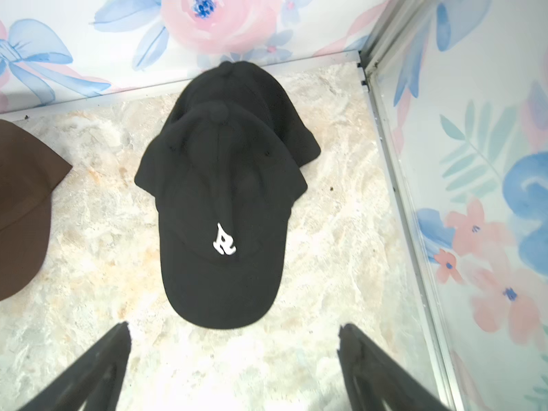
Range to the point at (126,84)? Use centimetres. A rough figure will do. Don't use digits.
thirty-four centimetres
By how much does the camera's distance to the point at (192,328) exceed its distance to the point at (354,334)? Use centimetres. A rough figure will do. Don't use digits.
twenty centimetres
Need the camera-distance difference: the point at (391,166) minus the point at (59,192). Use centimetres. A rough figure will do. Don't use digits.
ten centimetres
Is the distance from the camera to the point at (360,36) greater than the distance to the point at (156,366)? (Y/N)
Y
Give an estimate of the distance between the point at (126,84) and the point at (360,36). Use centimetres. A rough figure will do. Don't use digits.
thirty-seven centimetres
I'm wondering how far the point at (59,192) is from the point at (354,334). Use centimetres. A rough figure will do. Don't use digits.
forty centimetres
